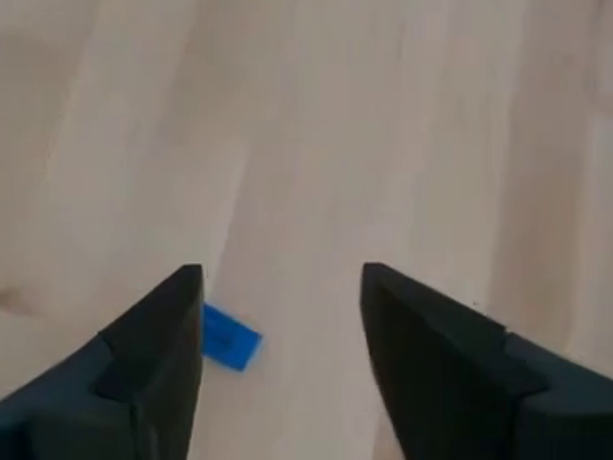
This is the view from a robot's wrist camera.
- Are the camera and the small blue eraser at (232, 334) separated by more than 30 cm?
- no
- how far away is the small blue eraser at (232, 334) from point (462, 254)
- 12.9 cm
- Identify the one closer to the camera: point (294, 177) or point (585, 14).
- point (294, 177)
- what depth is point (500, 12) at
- 33.7 cm
